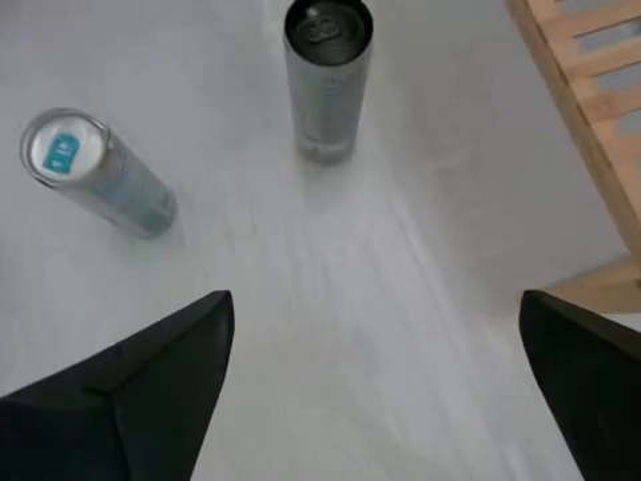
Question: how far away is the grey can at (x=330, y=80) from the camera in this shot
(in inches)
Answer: 10.9 inches

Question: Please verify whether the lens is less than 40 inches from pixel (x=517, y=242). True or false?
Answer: true

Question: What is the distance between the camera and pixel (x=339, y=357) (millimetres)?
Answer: 375 millimetres

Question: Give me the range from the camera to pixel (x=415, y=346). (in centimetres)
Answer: 37.6 centimetres

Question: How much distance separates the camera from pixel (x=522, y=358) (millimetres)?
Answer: 373 millimetres

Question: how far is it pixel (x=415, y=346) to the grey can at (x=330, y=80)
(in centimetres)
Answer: 23.2 centimetres

